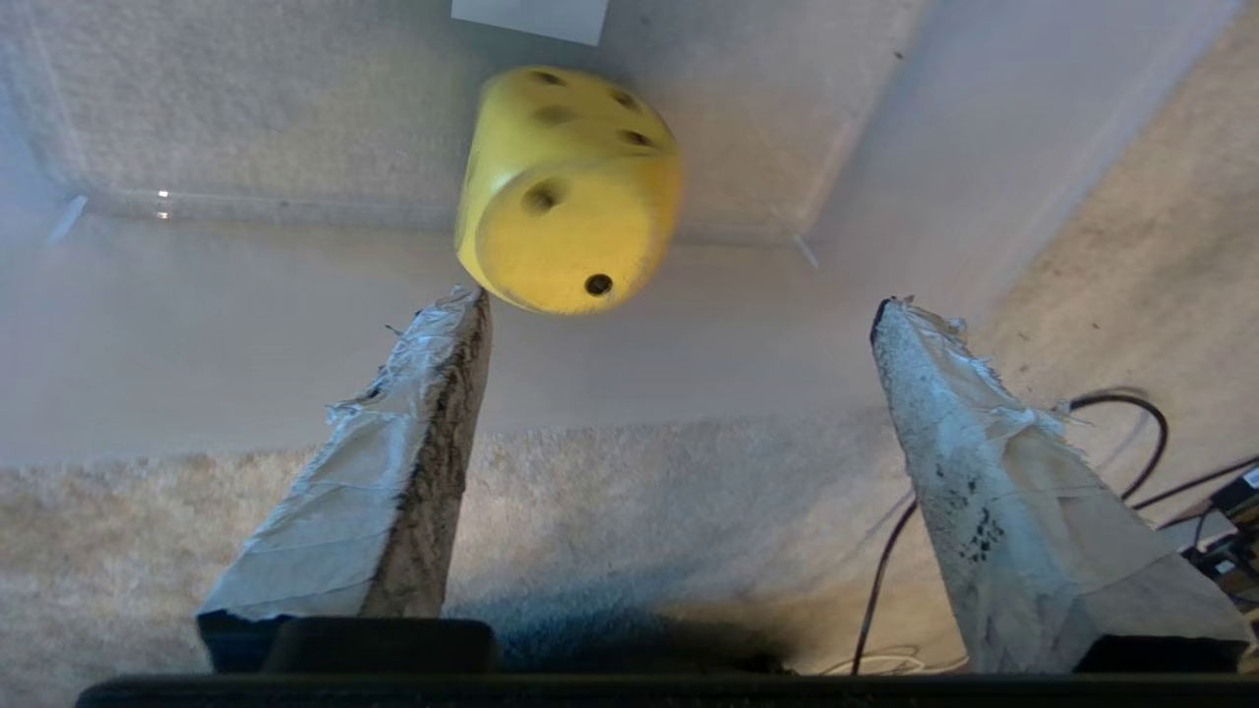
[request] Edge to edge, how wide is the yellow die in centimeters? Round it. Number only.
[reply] 5
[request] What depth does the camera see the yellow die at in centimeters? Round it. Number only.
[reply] 14
